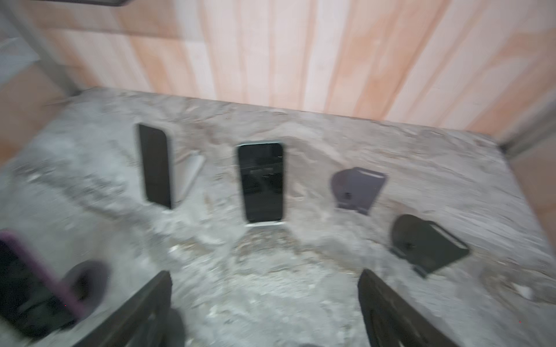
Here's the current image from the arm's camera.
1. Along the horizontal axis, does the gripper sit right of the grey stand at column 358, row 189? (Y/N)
N
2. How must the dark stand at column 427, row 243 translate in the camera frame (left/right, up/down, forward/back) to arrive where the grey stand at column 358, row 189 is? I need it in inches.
left: 2.9 inches / up: 2.6 inches / forward: 2.1 inches
